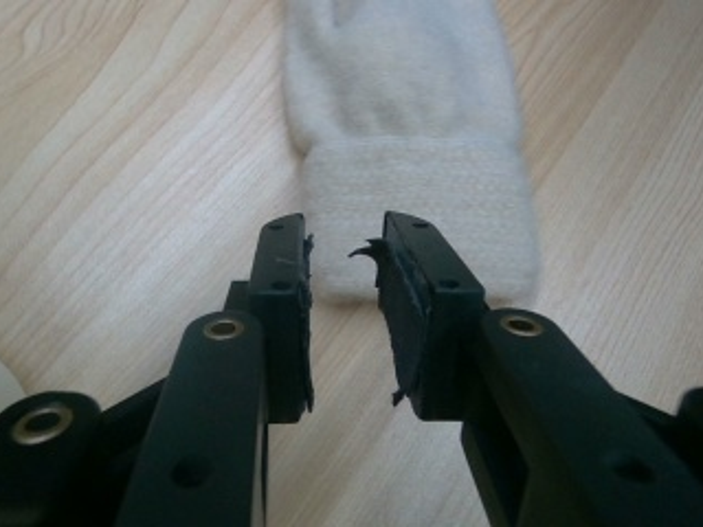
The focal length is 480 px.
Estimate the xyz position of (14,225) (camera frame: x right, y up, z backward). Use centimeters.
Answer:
(-11.3, 1.3, -15.0)

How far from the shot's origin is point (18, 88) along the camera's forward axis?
17.0cm

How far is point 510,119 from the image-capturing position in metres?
0.17

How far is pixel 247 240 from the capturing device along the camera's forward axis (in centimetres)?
16.0

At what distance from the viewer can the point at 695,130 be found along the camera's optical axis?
207 millimetres

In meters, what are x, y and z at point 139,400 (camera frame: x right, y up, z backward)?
(-0.030, -0.020, -0.066)

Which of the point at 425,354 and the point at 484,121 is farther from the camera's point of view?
the point at 484,121

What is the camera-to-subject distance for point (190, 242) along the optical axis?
0.16 m

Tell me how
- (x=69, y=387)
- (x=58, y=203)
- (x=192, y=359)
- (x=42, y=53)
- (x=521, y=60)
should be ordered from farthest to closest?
(x=521, y=60) > (x=42, y=53) > (x=58, y=203) > (x=69, y=387) > (x=192, y=359)

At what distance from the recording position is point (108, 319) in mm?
143

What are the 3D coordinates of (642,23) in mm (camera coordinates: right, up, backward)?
(132, 110, -228)

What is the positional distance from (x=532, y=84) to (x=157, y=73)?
0.15 m

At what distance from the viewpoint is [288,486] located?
13.4cm

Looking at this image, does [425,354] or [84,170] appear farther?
[84,170]

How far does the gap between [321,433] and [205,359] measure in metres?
0.08

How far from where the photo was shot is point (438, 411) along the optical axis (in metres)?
0.08

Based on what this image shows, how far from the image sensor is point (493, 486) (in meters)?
0.07

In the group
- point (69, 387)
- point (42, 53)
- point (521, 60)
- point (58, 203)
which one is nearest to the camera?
point (69, 387)

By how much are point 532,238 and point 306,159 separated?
7.9 centimetres

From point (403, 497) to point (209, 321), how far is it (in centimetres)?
9.3

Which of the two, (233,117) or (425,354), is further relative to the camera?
(233,117)

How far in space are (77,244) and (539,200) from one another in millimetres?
164
